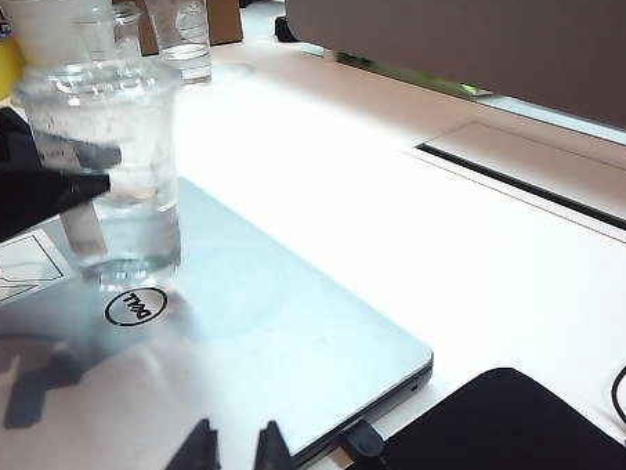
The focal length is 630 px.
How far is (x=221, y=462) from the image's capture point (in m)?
0.31

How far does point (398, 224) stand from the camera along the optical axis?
52.1 centimetres

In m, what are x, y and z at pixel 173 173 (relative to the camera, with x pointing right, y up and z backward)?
(-0.086, 0.038, -0.384)

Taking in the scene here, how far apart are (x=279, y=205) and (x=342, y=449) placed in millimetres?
275

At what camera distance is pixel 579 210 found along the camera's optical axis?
0.52m

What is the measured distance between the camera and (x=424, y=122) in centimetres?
70.3

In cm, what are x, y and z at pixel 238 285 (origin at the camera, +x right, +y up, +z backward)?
(-5.1, -3.4, -43.0)

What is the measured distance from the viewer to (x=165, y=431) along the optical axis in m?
0.33

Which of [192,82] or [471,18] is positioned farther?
[192,82]

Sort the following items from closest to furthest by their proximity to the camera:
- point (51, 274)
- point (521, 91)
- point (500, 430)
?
point (500, 430) < point (51, 274) < point (521, 91)

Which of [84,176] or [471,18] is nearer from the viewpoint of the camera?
[84,176]

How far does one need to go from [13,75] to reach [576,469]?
894 mm

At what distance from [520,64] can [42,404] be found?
558 millimetres

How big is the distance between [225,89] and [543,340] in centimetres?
60.1

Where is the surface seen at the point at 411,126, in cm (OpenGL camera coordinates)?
(10.9, 12.1, -69.5)

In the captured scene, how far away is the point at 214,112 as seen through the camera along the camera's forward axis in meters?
0.78

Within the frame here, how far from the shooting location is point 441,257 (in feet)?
1.56

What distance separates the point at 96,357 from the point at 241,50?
0.76 meters

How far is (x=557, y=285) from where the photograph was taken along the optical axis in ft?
1.44

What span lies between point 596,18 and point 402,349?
39.6cm

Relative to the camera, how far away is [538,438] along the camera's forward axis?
324mm

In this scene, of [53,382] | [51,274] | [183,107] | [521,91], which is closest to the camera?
[53,382]

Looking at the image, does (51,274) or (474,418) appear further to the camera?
(51,274)
